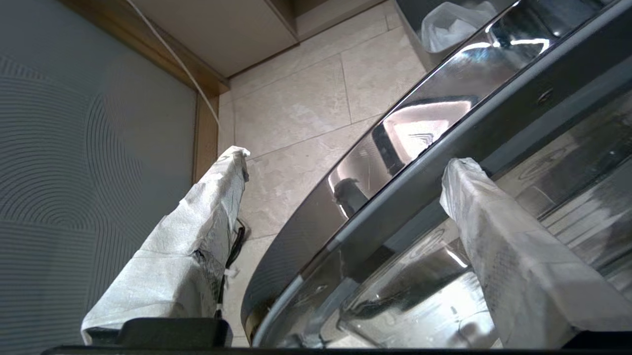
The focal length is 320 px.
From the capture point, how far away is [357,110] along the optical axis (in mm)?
1184

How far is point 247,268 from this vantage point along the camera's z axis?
1.137m

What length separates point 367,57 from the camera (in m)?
1.216
